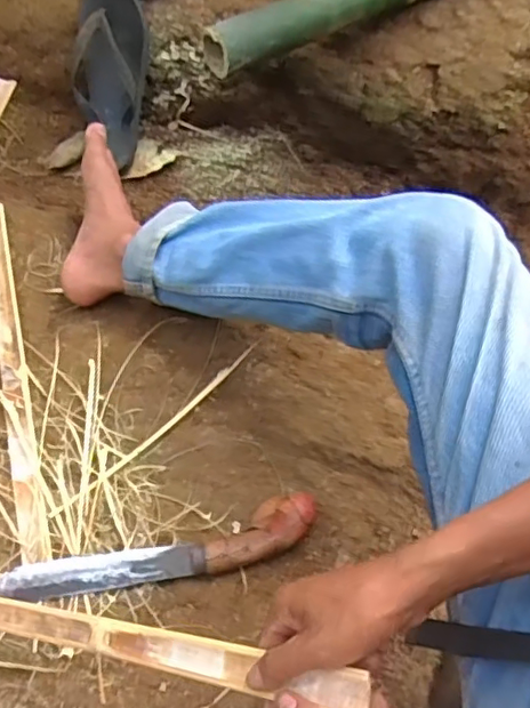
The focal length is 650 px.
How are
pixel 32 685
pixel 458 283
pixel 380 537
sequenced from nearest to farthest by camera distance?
pixel 458 283
pixel 32 685
pixel 380 537

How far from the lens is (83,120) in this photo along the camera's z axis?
1.04 meters

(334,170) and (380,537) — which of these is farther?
(334,170)

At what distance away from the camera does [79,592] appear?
2.162ft

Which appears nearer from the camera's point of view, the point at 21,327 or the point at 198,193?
the point at 21,327

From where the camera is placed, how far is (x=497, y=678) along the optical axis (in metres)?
0.42

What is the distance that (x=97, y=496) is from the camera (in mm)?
703

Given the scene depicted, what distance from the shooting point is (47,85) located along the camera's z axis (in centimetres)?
103.8

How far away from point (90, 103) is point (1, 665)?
2.609 feet

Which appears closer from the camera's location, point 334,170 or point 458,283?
point 458,283

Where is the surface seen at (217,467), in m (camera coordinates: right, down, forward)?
(-0.055, 0.132, 0.732)

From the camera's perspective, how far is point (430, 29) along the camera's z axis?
3.213 feet

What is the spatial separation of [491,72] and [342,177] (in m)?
0.25

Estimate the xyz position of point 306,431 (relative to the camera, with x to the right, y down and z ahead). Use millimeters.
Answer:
(47, 93, 757)

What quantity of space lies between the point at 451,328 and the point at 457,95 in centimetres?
55.6

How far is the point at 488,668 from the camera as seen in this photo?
1.417 ft

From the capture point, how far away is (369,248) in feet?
1.97

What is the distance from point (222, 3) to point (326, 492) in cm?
74.5

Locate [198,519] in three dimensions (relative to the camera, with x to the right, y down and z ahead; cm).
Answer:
(-7.5, 18.5, 70.5)

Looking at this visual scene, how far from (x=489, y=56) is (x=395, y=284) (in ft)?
1.86

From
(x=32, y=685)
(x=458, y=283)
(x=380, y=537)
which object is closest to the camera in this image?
(x=458, y=283)

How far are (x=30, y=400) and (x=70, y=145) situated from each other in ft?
1.54

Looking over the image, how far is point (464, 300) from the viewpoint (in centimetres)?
54.0
